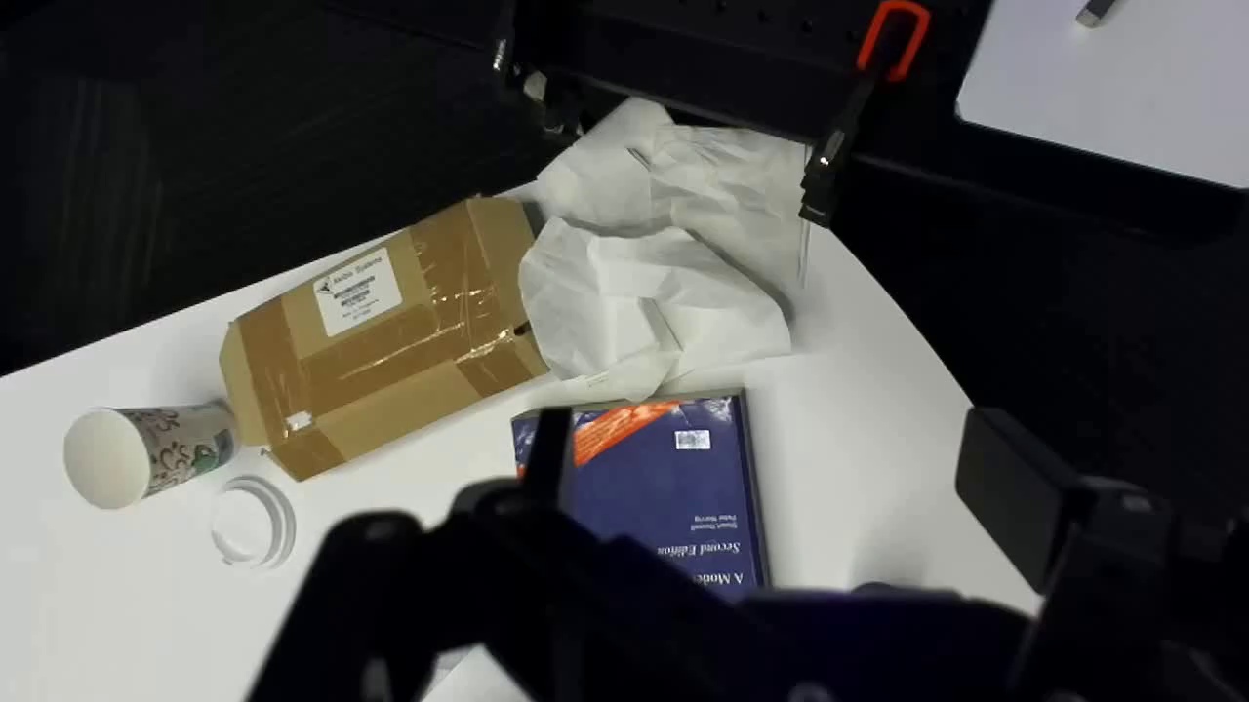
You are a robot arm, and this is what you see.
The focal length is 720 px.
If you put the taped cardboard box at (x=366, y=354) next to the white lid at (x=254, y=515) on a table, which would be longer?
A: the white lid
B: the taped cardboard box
B: the taped cardboard box
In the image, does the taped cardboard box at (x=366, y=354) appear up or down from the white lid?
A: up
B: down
A: up
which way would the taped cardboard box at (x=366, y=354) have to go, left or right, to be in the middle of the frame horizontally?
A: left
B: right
B: right
